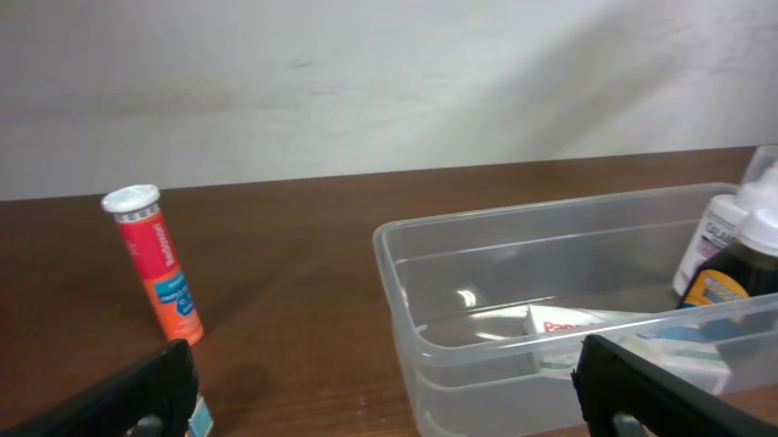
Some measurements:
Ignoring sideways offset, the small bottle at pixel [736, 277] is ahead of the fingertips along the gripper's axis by 15.6 cm.
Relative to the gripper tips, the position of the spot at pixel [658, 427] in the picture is lower.
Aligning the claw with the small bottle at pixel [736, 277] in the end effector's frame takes 24.0 cm to the right and 8.4 cm down.
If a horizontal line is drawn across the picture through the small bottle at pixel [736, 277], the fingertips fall below it.
